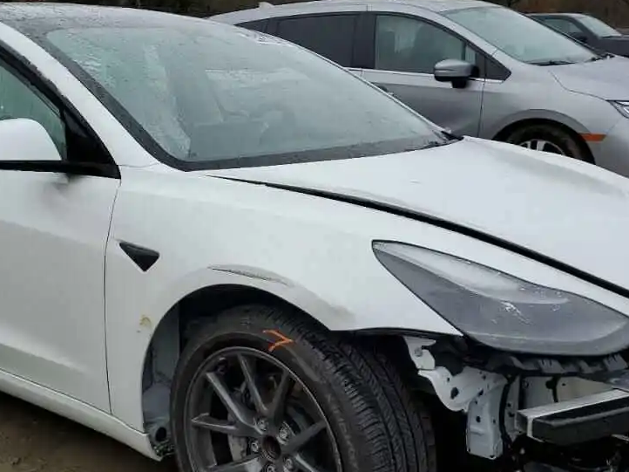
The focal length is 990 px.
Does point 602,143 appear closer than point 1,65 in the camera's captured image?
No

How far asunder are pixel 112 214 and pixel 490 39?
17.9 feet

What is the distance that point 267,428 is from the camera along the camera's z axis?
2.53 metres

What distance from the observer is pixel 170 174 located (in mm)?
2784

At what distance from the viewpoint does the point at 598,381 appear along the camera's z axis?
7.38ft

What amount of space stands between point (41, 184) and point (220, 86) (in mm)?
699

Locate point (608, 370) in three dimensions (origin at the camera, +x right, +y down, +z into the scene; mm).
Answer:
(651, 299, 2244)

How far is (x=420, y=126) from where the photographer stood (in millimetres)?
3621

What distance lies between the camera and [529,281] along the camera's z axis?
234 cm

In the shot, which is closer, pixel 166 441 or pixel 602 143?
pixel 166 441

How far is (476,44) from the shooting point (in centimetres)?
759

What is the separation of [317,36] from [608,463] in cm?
624

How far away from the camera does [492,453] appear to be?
91.7 inches

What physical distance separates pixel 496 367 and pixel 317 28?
6.32 metres

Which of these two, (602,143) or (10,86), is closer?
(10,86)

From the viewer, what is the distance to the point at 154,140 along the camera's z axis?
2908 mm

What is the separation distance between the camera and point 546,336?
2204 millimetres

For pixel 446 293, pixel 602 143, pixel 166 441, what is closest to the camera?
pixel 446 293

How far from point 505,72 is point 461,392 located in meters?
5.48

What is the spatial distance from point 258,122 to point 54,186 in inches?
26.9

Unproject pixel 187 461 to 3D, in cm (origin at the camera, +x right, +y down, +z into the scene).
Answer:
(-35, 63, 271)

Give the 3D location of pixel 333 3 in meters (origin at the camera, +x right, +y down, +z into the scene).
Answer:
(0.15, -1.89, 8.30)

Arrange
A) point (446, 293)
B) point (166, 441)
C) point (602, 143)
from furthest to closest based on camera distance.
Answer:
point (602, 143) → point (166, 441) → point (446, 293)
